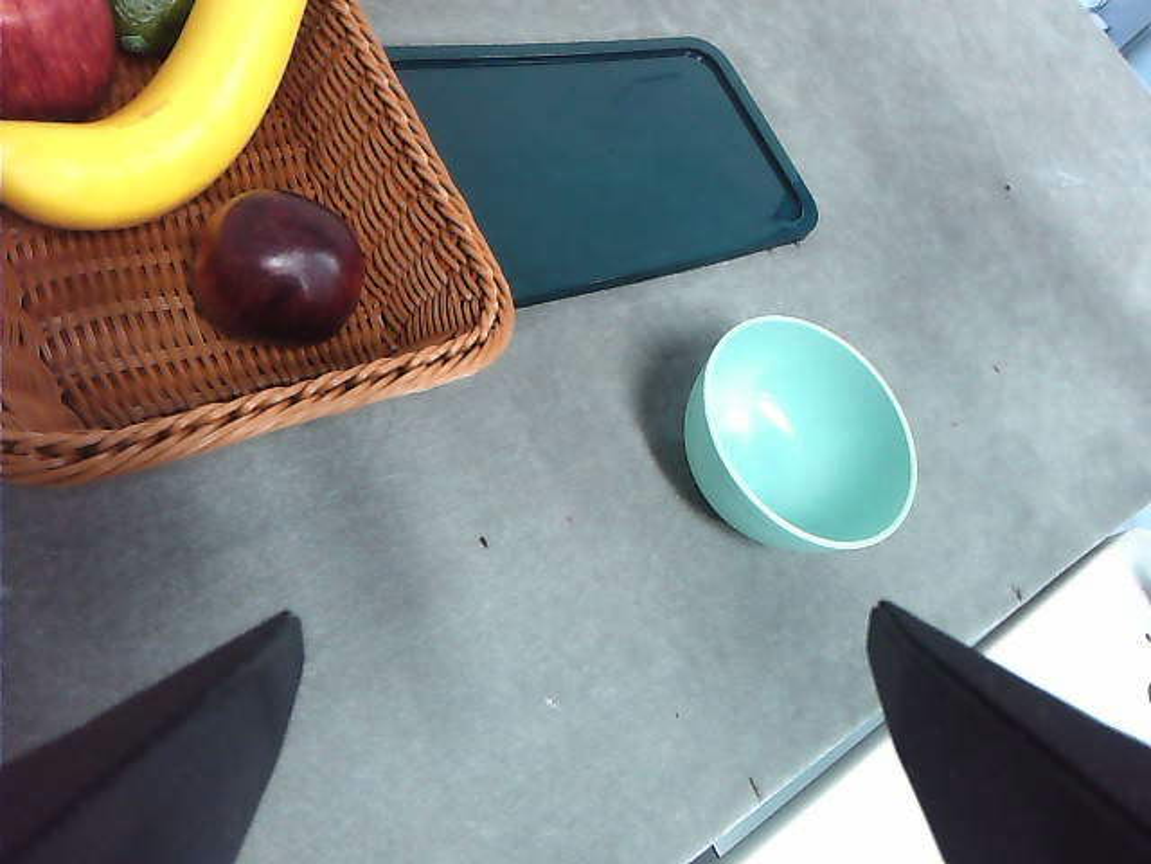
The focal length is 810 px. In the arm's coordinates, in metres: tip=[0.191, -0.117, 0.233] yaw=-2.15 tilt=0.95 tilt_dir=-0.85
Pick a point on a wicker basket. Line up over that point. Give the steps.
Wicker basket: pixel (121, 382)
Going straight down, the gripper lands at: (382, 805)
Offset right in the picture ≈ -0.120 m
Offset up in the picture ≈ 0.139 m
Picture right, in the arm's axes = (cos(yaw), sin(yaw)) = (cos(-2.15), sin(-2.15)) = (-0.547, -0.837)
Picture up, in the arm's axes = (-sin(yaw), cos(yaw)) = (0.837, -0.547)
Move = offset right × picture right + offset up × picture up = -0.120 × (-0.547, -0.837) + 0.139 × (0.837, -0.547) = (0.182, 0.024) m
Goal = tip + move = (0.191, -0.117) + (0.182, 0.024) = (0.373, -0.093) m
Distance to move = √(0.182² + 0.024²) = 0.184 m
Lined up already (within 0.02 m)? 0.184 ≥ 0.02, so no
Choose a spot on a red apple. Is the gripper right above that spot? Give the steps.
Red apple: pixel (277, 278)
Going straight down, the gripper lands at: (382, 805)
Offset right in the picture ≈ -0.070 m
Offset up in the picture ≈ 0.162 m
Picture right, in the arm's axes = (cos(yaw), sin(yaw)) = (cos(-2.15), sin(-2.15)) = (-0.547, -0.837)
Picture up, in the arm's axes = (-sin(yaw), cos(yaw)) = (0.837, -0.547)
Move = offset right × picture right + offset up × picture up = -0.070 × (-0.547, -0.837) + 0.162 × (0.837, -0.547) = (0.174, -0.030) m
Goal = tip + move = (0.191, -0.117) + (0.174, -0.030) = (0.365, -0.147) m
Distance to move = √(0.174² + (-0.030)²) = 0.177 m
Lined up (within 0.02 m)? 0.177 ≥ 0.02, so no
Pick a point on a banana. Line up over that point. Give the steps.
Banana: pixel (121, 170)
Going straight down, the gripper lands at: (382, 805)
Offset right in the picture ≈ -0.131 m
Offset up in the picture ≈ 0.201 m
Picture right, in the arm's axes = (cos(yaw), sin(yaw)) = (cos(-2.15), sin(-2.15)) = (-0.547, -0.837)
Picture up, in the arm's axes = (-sin(yaw), cos(yaw)) = (0.837, -0.547)
Move = offset right × picture right + offset up × picture up = -0.131 × (-0.547, -0.837) + 0.201 × (0.837, -0.547) = (0.240, 0.000) m
Goal = tip + move = (0.191, -0.117) + (0.240, 0.000) = (0.431, -0.117) m
Distance to move = √(0.240² + 0.000²) = 0.240 m
Lined up already (within 0.02 m)? 0.240 ≥ 0.02, so no
